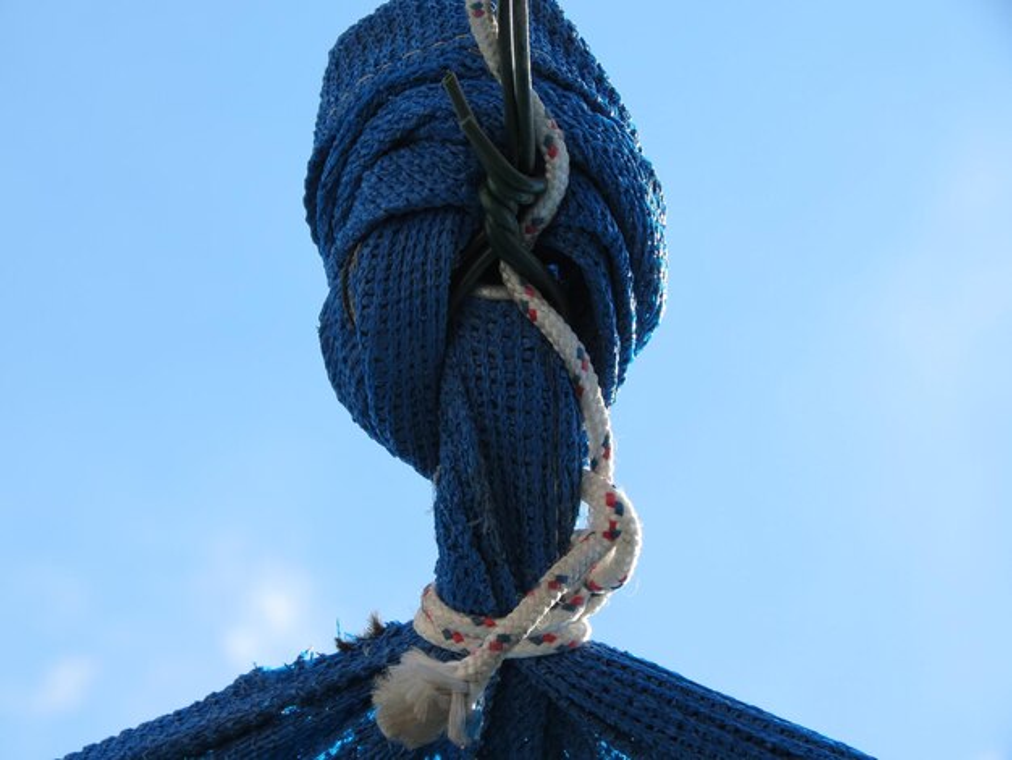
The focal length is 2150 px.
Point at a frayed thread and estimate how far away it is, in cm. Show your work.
Pixel: (427, 702)
Opposite edges: (372, 694), (479, 710)
Size in pixels = √((479 − 372)² + (710 − 694)²) = 108 px
Actual size ≈ 2.2 cm
Depth = focal length × actual size ÷ size in pixels = 2150 × 2.2 ÷ 108 = 43.8 cm
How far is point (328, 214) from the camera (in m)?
0.492
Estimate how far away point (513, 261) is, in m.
0.458
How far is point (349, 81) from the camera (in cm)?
50.1
